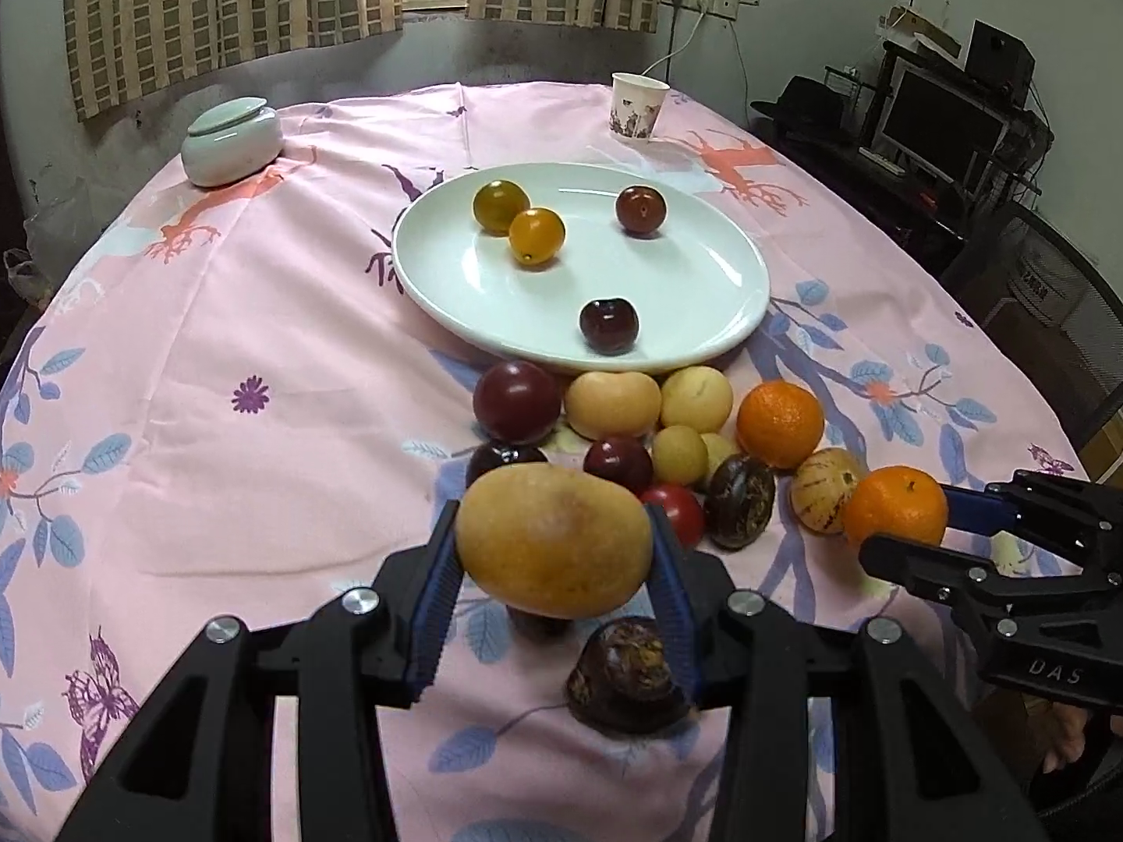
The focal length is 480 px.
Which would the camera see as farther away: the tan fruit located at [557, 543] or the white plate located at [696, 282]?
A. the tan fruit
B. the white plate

B

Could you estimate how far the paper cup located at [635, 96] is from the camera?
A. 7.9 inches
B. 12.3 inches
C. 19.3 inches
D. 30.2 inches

C

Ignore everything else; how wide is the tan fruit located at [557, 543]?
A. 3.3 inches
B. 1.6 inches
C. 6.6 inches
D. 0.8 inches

B

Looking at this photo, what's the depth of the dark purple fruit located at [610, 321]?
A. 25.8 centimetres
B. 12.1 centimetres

A

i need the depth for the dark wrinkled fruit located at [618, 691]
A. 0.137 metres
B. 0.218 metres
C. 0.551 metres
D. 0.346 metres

A

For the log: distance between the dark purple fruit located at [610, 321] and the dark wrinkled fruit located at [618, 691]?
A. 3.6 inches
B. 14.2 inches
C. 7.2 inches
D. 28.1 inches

C

